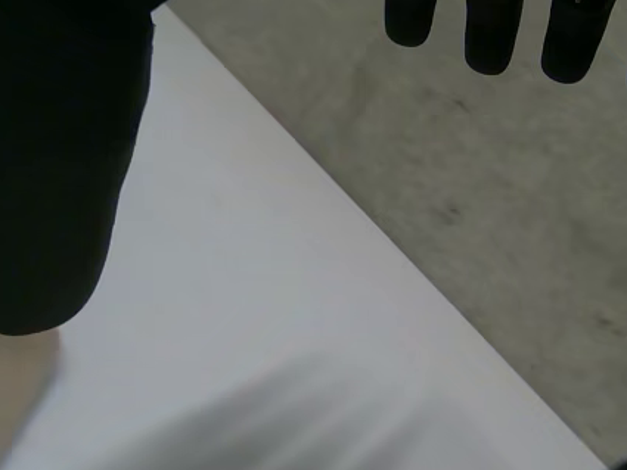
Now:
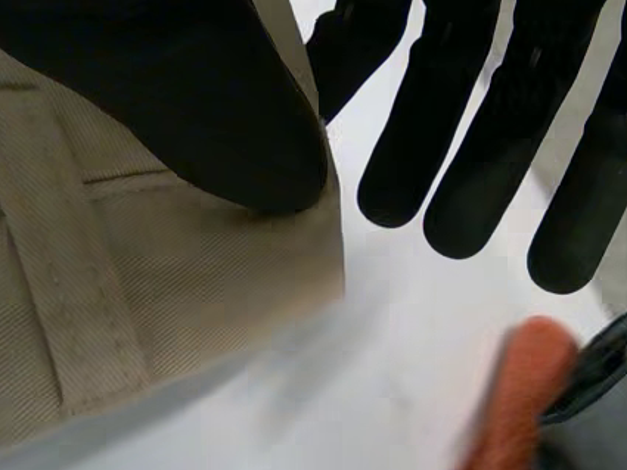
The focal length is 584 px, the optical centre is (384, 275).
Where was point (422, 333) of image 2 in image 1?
out of view
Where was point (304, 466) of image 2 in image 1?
out of view
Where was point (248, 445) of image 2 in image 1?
out of view
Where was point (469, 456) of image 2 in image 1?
out of view
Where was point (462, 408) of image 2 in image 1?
out of view
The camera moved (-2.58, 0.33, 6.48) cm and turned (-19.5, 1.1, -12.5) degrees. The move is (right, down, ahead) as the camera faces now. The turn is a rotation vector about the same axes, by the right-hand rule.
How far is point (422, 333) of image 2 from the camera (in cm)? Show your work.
Match in image 1: out of view, so can't triangulate
Depth by eye ≈ 30.3 cm
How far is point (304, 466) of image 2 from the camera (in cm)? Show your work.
Match in image 1: out of view, so can't triangulate
Depth by eye ≈ 21.0 cm
